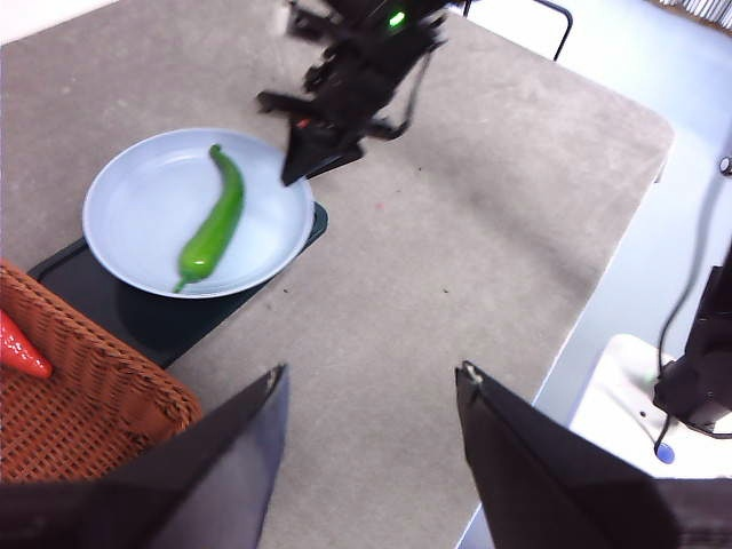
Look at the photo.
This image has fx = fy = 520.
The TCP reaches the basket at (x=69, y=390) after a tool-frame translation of 250 millimetres left, 167 millimetres down and 252 millimetres forward.
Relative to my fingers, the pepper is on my left.
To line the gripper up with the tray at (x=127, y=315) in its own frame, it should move 222 millimetres left and 126 millimetres down.
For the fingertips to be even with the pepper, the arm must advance 384 millimetres.
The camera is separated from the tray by 469 millimetres.
